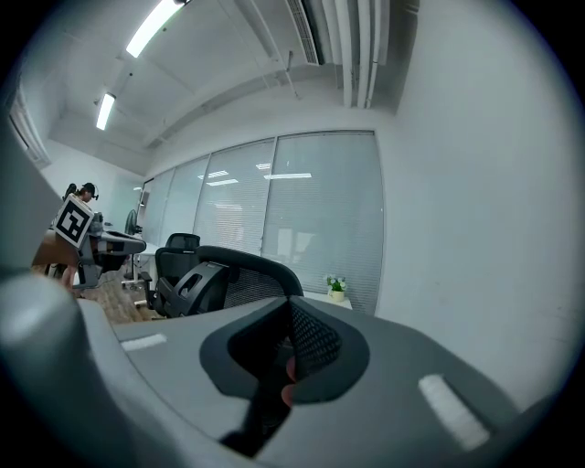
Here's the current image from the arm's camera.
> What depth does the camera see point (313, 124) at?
1.267 meters.
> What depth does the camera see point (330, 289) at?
0.945 meters.
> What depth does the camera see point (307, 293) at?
1.047 meters.
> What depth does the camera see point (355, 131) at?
1.132 meters.
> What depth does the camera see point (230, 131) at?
1.647 meters.
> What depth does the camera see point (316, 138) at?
1.250 meters.
